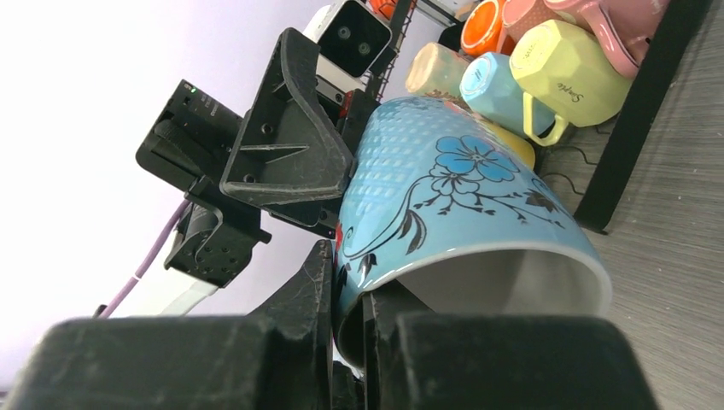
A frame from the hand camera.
The camera sees the point at (260, 392) at a depth of 1.5 inches.
From the point at (289, 215) to the point at (521, 35) it is 14.6 inches.
The distance from the camera to the point at (143, 221) is 27.7 inches.
The Euclidean distance from the point at (397, 272) to the point at (166, 120) measures 8.6 inches.
From where the picture was taken, the point at (146, 114) is about 26.4 inches away.
Of the point at (397, 272) and the point at (289, 215), the one with the larger depth is the point at (289, 215).
